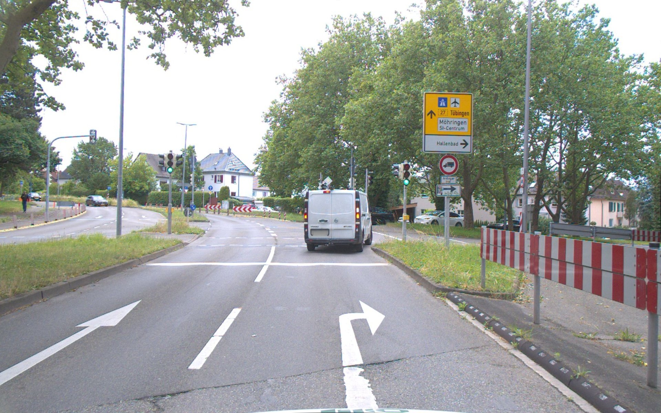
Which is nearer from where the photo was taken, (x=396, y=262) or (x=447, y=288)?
(x=447, y=288)

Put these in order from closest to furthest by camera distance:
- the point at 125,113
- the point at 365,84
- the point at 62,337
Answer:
the point at 62,337 → the point at 125,113 → the point at 365,84

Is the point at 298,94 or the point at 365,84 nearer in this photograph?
the point at 365,84

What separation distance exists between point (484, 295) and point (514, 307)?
89 centimetres

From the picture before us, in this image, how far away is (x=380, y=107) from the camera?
43.0 meters

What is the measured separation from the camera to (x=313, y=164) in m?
51.8

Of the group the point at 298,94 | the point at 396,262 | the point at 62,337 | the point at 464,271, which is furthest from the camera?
the point at 298,94

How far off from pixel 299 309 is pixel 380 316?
1.30 metres

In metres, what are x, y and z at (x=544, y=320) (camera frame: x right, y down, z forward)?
(2.70, 1.46, 7.21)

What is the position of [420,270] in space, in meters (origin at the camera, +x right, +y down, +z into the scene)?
(1.82, 1.38, 11.97)

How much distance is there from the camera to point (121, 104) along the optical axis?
1942cm

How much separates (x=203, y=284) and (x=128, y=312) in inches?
114

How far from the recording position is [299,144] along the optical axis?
183ft

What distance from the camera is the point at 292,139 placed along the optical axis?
5862 cm

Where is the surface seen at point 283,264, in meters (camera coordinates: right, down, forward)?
(-1.35, 1.51, 14.28)

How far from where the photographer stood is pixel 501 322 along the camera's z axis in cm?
697

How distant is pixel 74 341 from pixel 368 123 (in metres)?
32.0

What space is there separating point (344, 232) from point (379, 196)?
39.5m

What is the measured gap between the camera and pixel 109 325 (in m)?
7.09

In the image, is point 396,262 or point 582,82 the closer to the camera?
point 396,262

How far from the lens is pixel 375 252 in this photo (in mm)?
17840

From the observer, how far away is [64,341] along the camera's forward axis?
6.28 meters

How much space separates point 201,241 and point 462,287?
15332 mm
